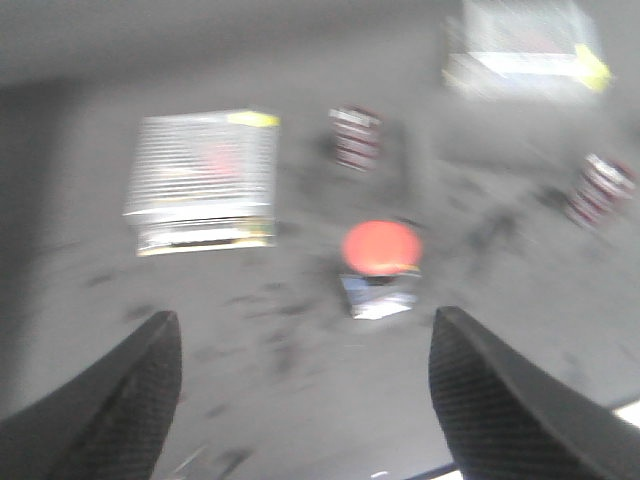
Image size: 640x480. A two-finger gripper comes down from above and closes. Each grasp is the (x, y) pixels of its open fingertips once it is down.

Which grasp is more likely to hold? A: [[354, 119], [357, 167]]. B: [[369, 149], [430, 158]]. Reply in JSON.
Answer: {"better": "A", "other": "finger_hits_object"}

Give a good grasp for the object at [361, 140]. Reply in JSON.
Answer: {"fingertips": [[325, 137], [383, 145]]}

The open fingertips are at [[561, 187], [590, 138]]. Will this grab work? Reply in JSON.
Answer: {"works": false, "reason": "slips"}

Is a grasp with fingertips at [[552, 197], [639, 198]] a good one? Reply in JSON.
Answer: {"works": true}

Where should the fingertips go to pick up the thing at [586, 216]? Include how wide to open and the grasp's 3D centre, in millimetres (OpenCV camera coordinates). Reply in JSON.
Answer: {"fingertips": [[554, 193], [638, 203]], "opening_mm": 59, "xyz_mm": [222, -15, 384]}

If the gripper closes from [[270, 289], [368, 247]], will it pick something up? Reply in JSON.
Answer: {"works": false, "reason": "finger_hits_object"}

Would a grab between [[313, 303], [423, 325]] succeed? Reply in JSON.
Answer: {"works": false, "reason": "misses"}

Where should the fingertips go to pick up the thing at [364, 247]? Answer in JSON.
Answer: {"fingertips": [[332, 263], [426, 271]]}

